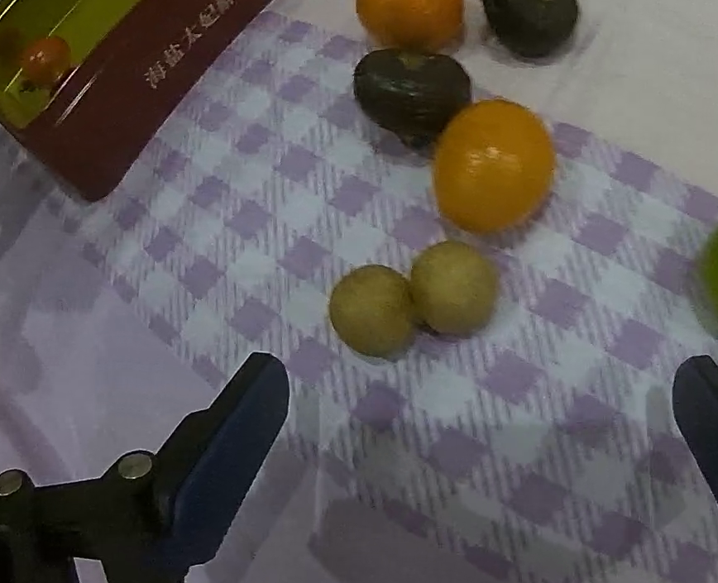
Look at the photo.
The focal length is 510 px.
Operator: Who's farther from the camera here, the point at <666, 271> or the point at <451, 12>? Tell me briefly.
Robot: the point at <451, 12>
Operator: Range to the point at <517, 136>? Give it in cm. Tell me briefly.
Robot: Around 11.3 cm.
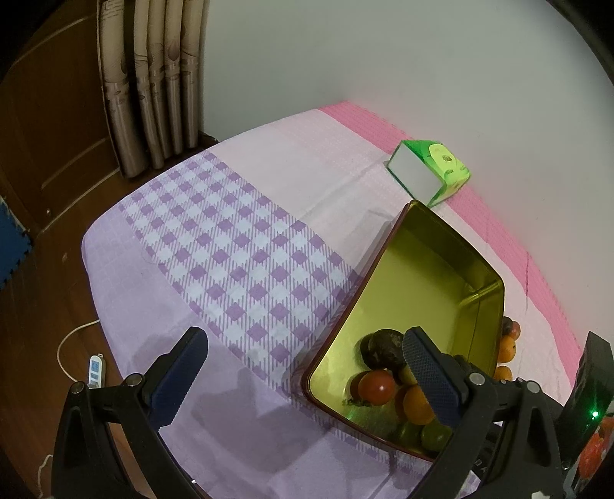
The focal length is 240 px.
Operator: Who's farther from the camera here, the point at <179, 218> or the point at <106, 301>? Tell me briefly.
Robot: the point at <179, 218>
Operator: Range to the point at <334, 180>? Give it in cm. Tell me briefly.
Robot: Around 29.7 cm.
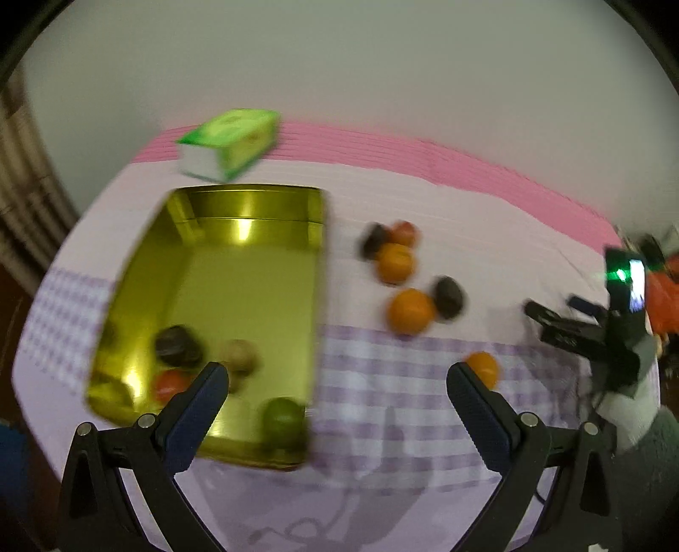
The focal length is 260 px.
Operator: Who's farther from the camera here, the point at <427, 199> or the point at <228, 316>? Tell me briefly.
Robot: the point at <427, 199>
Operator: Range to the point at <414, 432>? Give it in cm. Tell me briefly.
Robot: Around 17.4 cm.
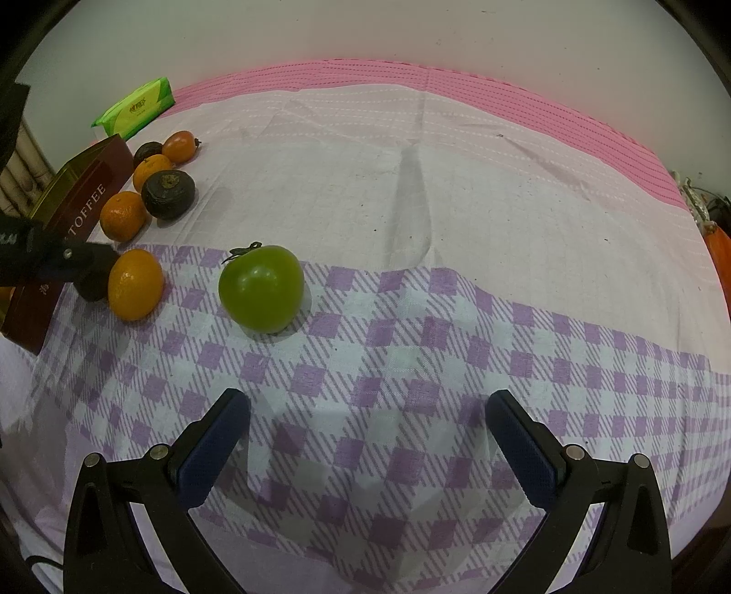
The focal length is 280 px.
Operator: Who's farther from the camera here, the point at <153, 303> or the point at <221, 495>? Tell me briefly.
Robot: the point at <153, 303>
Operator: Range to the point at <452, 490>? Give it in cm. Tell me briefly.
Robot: Around 8.9 cm.
